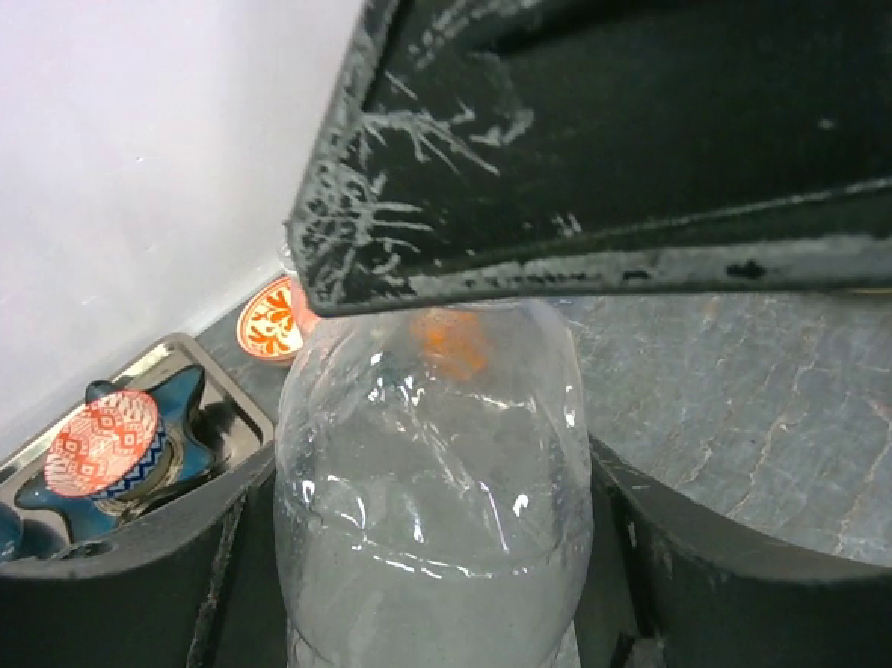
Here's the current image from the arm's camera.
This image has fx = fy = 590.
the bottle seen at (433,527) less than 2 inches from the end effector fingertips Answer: no
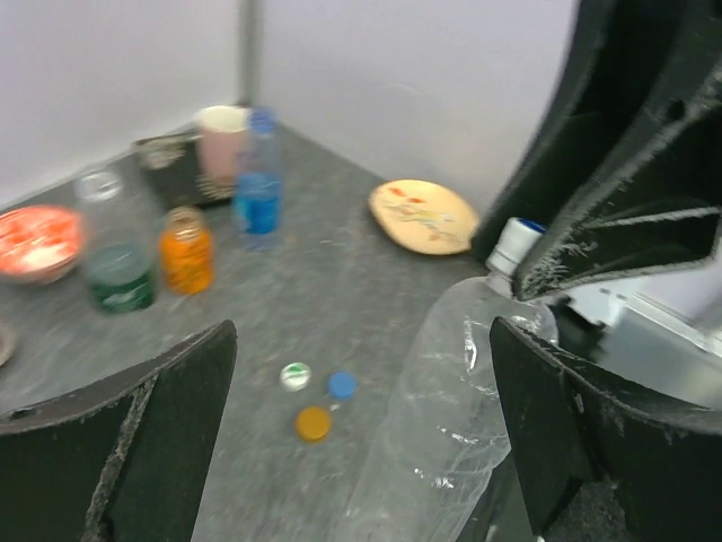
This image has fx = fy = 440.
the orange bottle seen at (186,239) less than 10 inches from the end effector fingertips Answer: no
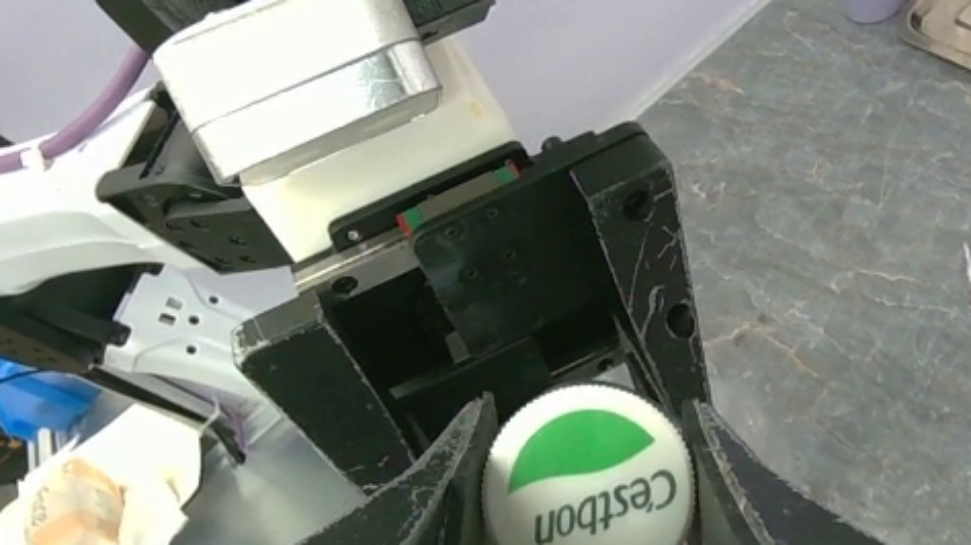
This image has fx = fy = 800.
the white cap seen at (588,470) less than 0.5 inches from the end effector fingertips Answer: no
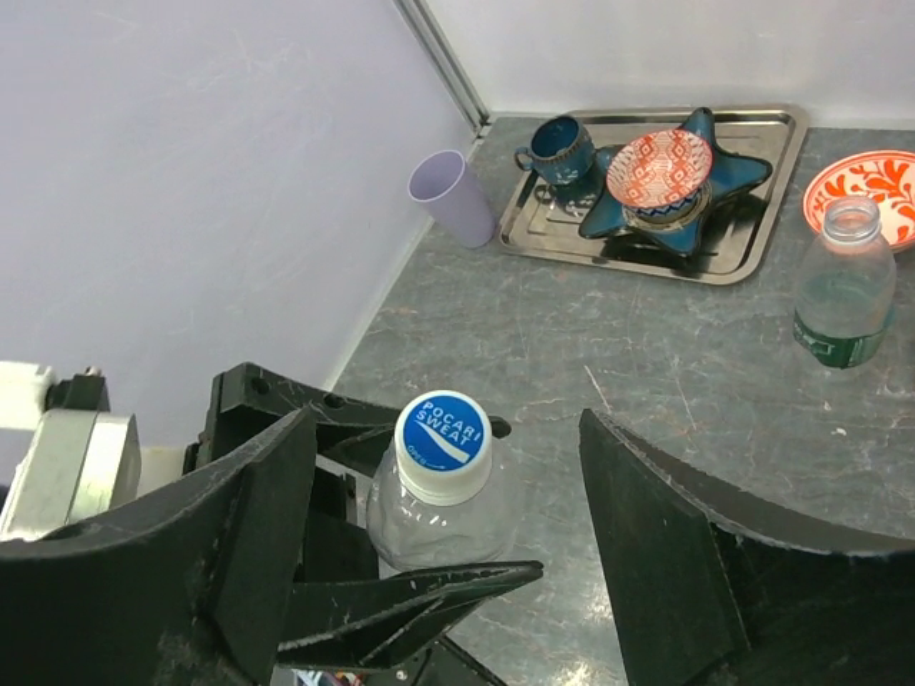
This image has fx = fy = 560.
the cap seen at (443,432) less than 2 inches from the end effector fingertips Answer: yes
